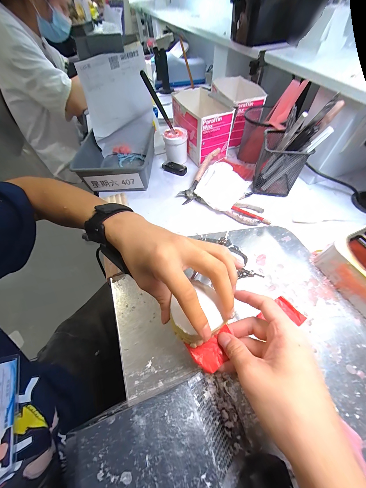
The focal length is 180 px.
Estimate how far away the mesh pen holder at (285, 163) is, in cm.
35.2
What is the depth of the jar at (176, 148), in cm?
42.5
